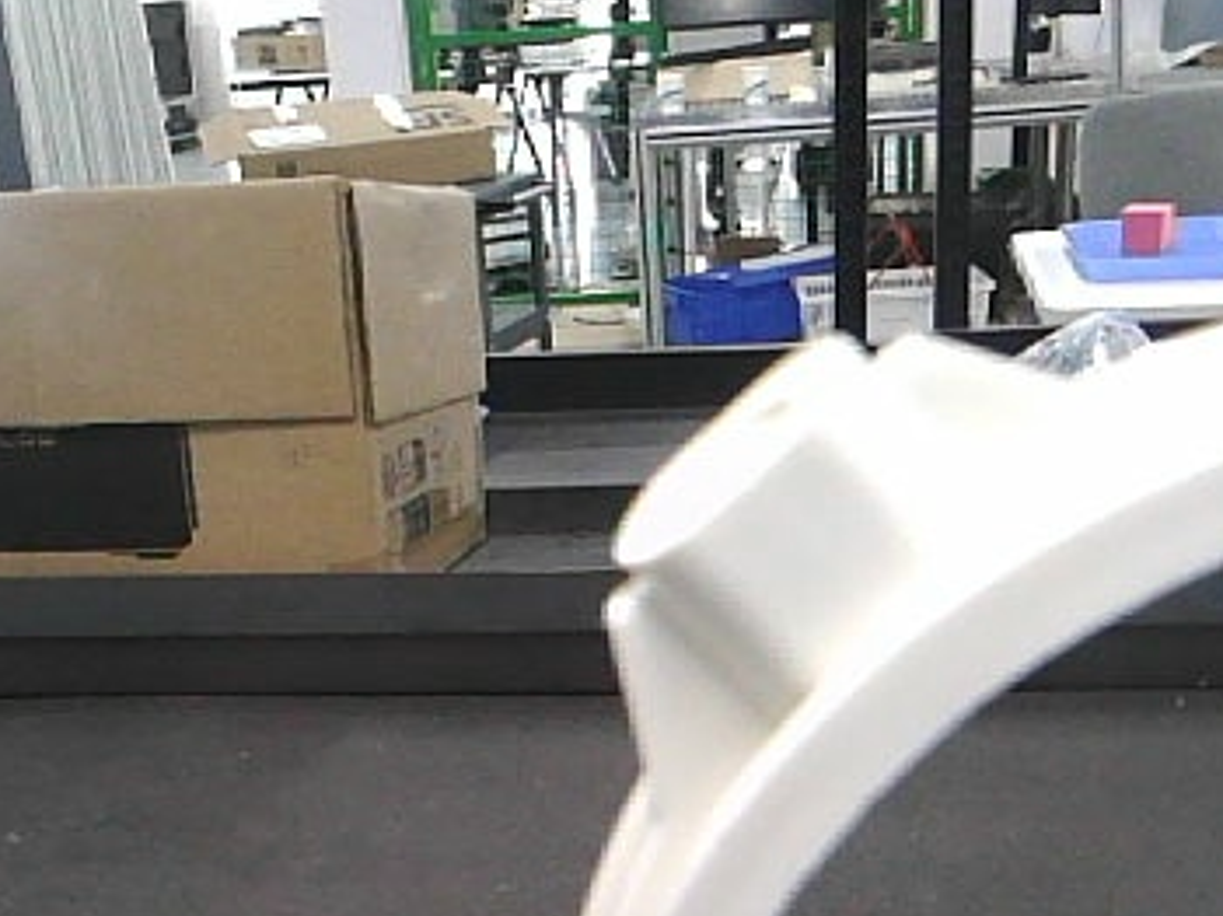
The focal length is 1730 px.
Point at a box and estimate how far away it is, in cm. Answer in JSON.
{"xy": [176, 375], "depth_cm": 96.2}
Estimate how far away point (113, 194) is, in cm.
93.2
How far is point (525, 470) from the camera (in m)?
1.53
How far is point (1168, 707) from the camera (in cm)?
89.3
